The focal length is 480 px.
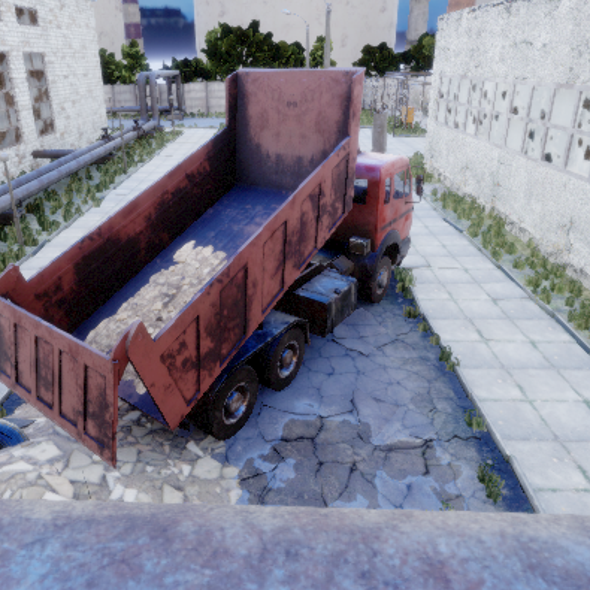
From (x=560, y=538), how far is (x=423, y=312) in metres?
11.8

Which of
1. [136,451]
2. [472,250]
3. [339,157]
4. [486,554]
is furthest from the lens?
[472,250]

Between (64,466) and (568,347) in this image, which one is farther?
(568,347)

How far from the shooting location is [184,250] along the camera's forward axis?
9.46 m

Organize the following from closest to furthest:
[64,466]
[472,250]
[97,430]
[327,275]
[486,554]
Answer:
1. [486,554]
2. [97,430]
3. [64,466]
4. [327,275]
5. [472,250]

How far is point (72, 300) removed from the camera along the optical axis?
26.7 feet

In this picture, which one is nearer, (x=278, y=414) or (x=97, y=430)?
(x=97, y=430)

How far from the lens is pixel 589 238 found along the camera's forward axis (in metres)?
13.8

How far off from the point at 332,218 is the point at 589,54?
9702mm

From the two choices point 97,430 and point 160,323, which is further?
point 160,323

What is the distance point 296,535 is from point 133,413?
8772mm

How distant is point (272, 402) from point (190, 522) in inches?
340

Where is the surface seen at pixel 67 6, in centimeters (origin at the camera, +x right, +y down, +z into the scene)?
(-1639, -2081, 3083)

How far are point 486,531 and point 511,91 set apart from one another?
1977 cm

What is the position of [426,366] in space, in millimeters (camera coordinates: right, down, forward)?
(2672, 1417, 10546)

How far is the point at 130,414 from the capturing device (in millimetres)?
8796

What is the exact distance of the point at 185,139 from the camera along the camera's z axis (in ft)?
125

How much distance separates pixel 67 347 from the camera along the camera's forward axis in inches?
233

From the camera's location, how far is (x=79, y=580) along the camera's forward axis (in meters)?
0.68

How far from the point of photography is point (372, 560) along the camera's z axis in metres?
0.75

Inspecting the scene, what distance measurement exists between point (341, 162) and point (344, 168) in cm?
19

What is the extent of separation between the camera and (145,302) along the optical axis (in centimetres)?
851

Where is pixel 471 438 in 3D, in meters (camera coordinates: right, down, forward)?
(2.91, 2.35, 8.77)
